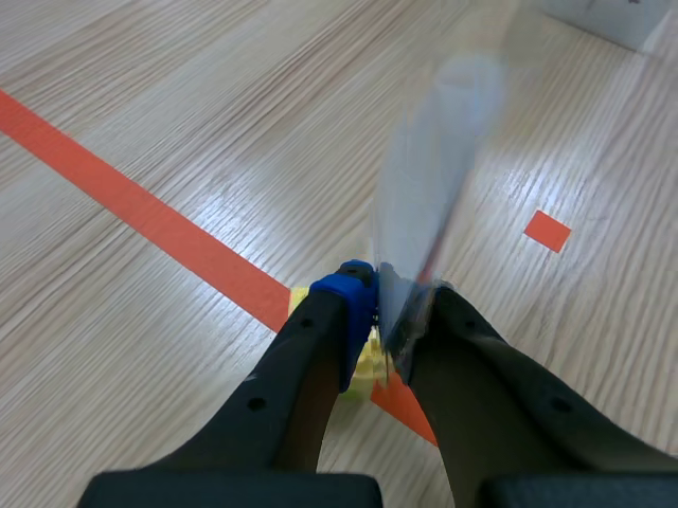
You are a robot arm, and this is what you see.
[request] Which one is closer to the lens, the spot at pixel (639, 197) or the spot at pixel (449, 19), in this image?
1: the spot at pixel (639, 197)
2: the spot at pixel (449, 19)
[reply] 1
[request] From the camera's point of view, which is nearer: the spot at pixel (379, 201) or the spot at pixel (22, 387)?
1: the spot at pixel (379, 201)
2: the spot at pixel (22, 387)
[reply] 2
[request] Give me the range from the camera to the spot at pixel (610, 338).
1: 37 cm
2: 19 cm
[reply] 2
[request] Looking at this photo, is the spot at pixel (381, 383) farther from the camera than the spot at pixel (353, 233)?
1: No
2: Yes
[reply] 1
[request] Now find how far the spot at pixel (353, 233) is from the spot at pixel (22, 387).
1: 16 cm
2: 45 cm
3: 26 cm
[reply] 1
